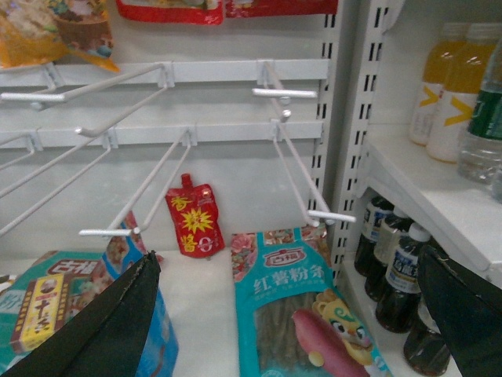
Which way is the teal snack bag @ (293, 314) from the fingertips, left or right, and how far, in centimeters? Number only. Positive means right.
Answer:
4.5
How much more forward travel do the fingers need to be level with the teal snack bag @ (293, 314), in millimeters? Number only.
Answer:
240
